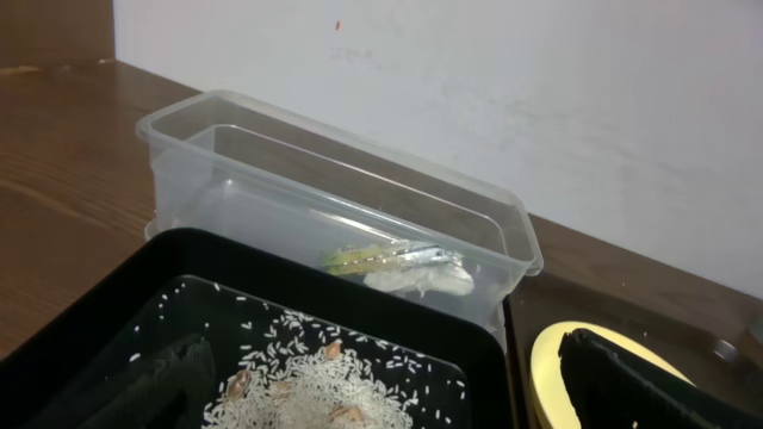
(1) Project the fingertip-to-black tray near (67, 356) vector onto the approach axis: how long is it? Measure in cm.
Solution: About 8.1 cm along the axis.
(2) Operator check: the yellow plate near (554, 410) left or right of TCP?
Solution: right
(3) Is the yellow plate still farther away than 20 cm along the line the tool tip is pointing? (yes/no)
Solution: no
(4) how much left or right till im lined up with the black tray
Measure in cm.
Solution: 17.1 cm to the left, more or less.
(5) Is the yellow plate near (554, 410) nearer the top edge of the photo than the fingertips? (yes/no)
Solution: No.
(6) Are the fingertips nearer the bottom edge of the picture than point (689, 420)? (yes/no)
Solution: No.
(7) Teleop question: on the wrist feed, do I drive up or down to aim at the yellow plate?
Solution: Head down to aim at the yellow plate.
